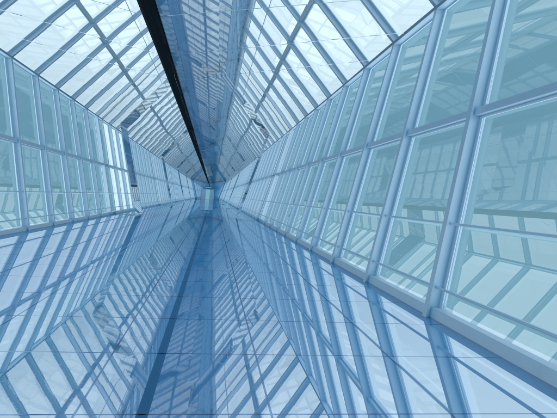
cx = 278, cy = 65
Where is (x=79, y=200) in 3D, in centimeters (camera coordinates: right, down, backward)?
(-1302, 882, -3007)

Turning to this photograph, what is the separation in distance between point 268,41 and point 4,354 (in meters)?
6.25

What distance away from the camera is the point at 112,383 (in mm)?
2728

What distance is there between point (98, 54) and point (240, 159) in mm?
31873

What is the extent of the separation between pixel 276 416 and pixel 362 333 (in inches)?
72.7

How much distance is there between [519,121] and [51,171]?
36.8 meters

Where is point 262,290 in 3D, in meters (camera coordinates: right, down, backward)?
(-0.20, 2.78, -5.67)

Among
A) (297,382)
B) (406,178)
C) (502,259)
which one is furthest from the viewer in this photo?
(502,259)

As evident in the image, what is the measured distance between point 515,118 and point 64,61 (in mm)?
38606

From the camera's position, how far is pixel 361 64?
11.6 m

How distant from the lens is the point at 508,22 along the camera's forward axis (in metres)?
43.9

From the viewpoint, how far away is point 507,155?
3776 cm

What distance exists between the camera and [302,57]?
10.1 metres

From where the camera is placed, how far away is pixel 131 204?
21.9 meters

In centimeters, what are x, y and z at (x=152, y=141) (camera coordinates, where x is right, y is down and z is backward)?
(-784, 472, -2867)

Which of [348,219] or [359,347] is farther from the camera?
[348,219]

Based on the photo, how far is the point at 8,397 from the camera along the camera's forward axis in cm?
248

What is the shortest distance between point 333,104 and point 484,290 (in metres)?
17.9

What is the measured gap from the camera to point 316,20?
7854mm

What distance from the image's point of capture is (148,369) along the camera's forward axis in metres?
2.98

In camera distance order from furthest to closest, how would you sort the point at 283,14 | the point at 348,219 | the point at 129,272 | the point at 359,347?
the point at 348,219, the point at 283,14, the point at 129,272, the point at 359,347

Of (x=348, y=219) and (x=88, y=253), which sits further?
(x=348, y=219)

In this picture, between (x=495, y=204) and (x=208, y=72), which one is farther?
(x=495, y=204)
